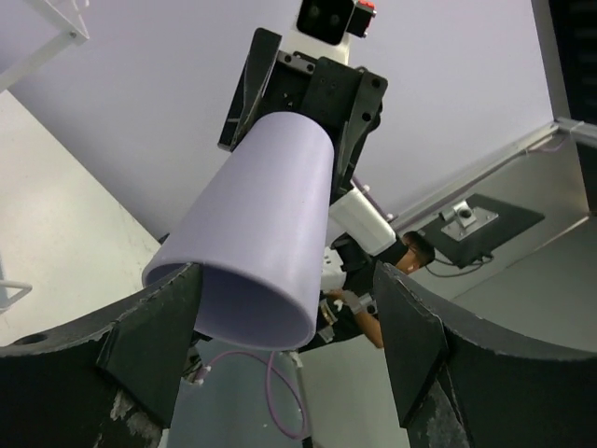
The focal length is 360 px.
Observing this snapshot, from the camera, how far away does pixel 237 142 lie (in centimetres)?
24.5

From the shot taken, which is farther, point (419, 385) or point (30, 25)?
point (30, 25)

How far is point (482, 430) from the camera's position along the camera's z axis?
0.069 m

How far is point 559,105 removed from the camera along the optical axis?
2.596 metres

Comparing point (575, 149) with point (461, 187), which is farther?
point (575, 149)

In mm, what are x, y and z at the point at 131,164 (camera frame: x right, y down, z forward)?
(-365, -132, 766)

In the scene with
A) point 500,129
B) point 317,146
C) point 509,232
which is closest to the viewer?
point 317,146

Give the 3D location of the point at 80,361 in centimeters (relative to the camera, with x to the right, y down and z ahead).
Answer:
(-4.7, 2.8, 7.6)

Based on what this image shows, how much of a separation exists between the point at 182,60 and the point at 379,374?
2.583m

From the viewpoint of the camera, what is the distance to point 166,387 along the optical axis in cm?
12.0

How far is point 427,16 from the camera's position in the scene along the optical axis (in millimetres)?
727

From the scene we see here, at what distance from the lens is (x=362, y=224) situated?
20.77 inches

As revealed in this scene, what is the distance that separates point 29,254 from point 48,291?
55 mm

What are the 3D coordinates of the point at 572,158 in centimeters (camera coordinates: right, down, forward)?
(212.3, -54.4, 284.7)

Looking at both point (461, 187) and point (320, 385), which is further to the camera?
point (320, 385)

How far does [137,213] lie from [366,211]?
0.553 m

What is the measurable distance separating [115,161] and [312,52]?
59.8cm

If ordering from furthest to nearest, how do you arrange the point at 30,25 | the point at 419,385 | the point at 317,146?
the point at 30,25
the point at 317,146
the point at 419,385

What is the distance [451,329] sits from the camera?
0.081 meters

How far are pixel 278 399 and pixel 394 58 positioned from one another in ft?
2.684

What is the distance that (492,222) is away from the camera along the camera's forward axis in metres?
0.883

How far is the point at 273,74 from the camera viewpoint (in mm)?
312

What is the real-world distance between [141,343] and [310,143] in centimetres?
14.9
